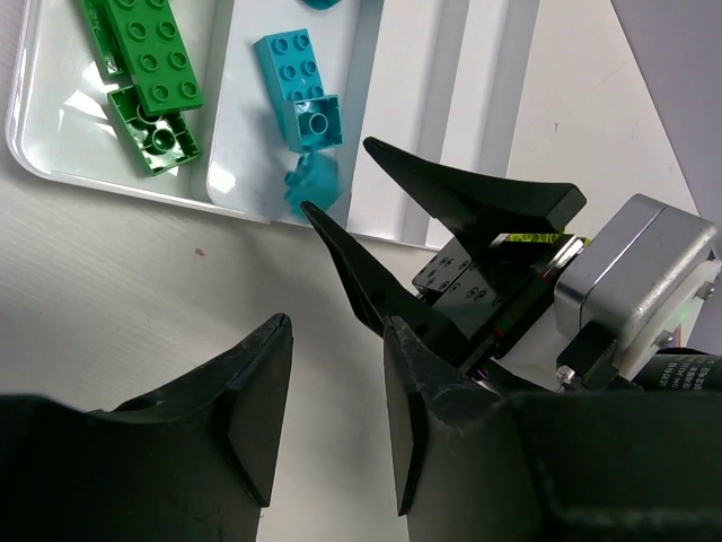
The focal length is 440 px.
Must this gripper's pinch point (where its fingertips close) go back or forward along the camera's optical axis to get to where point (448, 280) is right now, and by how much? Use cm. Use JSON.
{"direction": "forward", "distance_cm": 8.1}

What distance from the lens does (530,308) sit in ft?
0.601

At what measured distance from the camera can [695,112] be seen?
1.910ft

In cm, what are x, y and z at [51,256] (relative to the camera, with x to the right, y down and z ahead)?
(-17.2, -1.1, 25.0)

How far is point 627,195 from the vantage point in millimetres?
602

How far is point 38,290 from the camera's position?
250 mm

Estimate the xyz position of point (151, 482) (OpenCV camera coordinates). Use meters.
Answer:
(-0.025, 0.026, 0.055)

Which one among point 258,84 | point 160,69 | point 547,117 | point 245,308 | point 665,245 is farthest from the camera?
point 547,117

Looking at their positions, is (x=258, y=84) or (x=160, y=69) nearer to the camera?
(x=160, y=69)

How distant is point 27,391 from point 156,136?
0.167 metres

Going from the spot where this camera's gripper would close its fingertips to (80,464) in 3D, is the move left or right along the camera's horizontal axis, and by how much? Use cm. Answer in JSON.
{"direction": "left", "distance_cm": 2.1}

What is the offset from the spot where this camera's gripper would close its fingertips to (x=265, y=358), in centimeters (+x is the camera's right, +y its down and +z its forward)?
(-1.5, 0.3, -4.4)

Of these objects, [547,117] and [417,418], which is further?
[547,117]

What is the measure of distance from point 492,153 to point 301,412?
29.0cm

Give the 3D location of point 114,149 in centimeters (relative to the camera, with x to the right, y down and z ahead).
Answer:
(-13.9, -7.3, 25.6)

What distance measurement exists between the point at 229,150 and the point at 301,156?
49 mm

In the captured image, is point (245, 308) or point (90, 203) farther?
point (245, 308)

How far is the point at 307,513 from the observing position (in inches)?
15.00

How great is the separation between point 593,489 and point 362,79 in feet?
1.085

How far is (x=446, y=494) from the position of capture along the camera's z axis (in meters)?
0.061

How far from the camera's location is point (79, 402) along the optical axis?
0.887 ft

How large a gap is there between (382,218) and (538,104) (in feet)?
0.776

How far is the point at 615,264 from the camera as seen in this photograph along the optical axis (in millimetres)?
138

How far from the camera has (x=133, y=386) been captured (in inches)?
11.26

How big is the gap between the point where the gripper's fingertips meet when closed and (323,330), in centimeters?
21.4

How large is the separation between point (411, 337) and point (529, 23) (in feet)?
1.354

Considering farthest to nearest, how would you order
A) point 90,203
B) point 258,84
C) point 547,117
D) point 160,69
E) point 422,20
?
1. point 547,117
2. point 422,20
3. point 258,84
4. point 90,203
5. point 160,69
